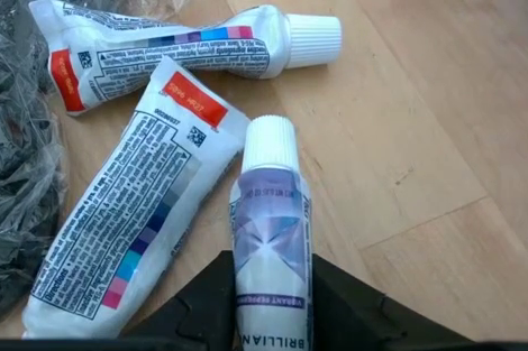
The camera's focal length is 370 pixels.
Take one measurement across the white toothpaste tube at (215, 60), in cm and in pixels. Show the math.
Physical size ≈ 9.1 cm
Opposite edges: (49, 56), (324, 63)
Size in pixels = √((324 − 49)² + (63 − 56)²) = 275 px
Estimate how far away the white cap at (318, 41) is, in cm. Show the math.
Physical size ≈ 1.7 cm
Opposite edges: (290, 40), (340, 42)
Size in pixels = √((340 − 290)² + (42 − 40)²) = 50 px
Distance from the camera = focal length × physical size / size in pixels = 370 × 1.7 / 50 = 12.6 cm
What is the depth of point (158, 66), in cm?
10.7
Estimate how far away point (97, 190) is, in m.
0.098
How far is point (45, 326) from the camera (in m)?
0.092
